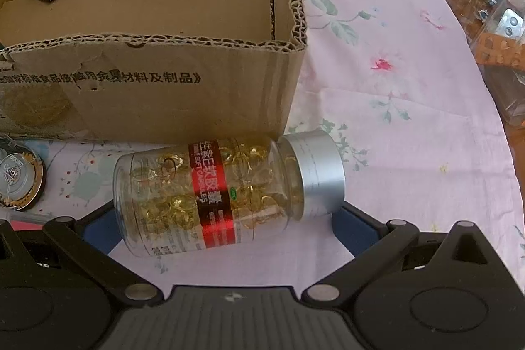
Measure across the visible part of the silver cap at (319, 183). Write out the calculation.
True size ≈ 3.5 cm
Endpoints: (304, 132), (329, 213)
Size in the image = √((329 - 304)² + (213 - 132)²) = 85 px
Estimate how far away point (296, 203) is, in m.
0.115
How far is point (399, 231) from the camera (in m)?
0.081
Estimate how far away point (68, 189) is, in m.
0.150
